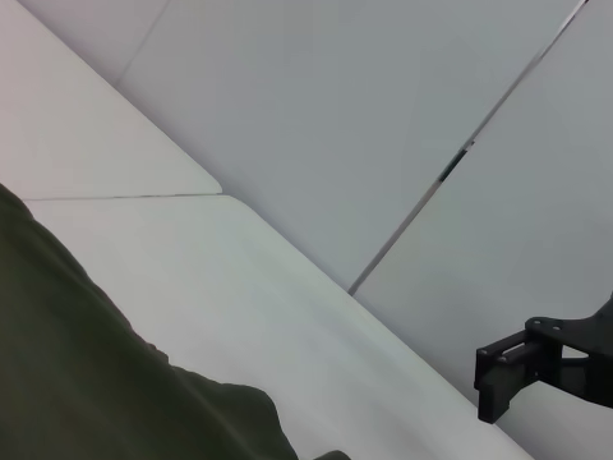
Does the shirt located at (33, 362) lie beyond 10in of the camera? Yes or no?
yes
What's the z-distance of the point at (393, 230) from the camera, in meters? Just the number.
0.797
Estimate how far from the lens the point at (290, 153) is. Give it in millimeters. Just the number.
827
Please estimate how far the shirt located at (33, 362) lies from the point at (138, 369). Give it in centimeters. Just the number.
5.6
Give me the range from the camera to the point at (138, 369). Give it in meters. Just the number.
0.436
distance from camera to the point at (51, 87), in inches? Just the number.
29.8
